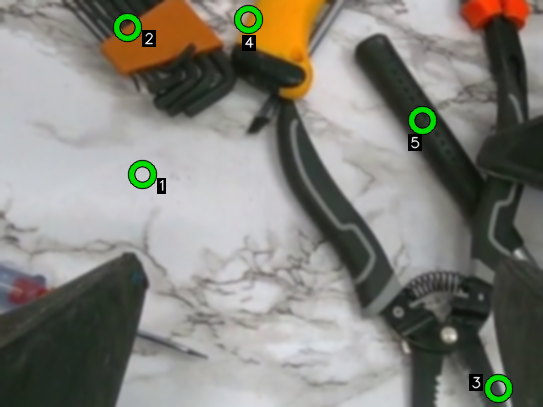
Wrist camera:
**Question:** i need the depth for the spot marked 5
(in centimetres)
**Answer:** 29.7 centimetres

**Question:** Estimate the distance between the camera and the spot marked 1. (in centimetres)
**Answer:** 26.2 centimetres

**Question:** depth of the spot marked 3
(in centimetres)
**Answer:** 26.4 centimetres

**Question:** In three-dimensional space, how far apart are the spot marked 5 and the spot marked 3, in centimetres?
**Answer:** 13.0 centimetres

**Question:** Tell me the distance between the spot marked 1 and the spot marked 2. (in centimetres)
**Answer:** 6.1 centimetres

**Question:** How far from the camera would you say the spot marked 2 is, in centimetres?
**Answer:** 26.3 centimetres

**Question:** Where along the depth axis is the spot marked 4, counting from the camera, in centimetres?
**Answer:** 28.1 centimetres

